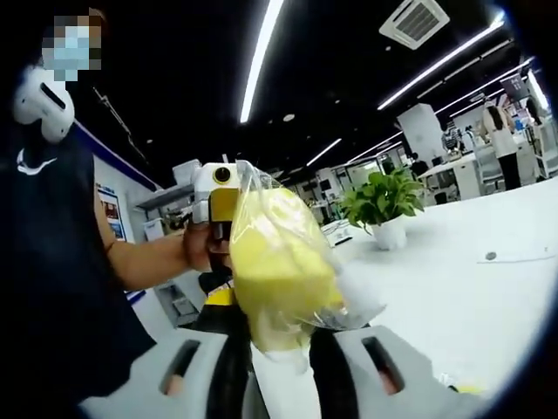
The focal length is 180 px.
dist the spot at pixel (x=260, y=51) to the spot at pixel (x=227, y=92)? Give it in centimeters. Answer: 95.8 cm
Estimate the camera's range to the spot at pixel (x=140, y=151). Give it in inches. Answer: 100.6 in
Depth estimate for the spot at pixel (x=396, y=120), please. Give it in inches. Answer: 181.3 in
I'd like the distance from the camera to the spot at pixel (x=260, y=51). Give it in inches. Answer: 57.2 in
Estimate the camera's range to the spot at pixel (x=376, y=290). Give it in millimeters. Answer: 442 mm
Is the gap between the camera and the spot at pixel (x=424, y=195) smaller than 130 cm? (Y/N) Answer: N
